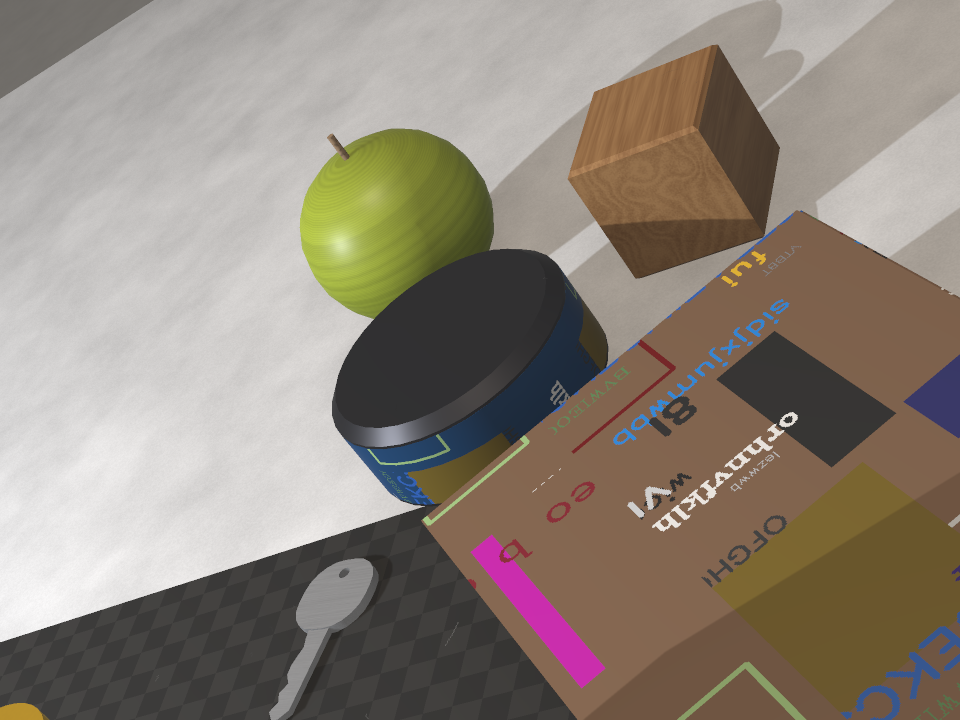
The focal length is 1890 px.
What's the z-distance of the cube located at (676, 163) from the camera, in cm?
About 57.8 centimetres.

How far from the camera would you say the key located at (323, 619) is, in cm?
About 56.5 centimetres.

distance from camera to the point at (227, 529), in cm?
About 64.3 centimetres.

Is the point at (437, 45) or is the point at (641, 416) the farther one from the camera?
The point at (437, 45).

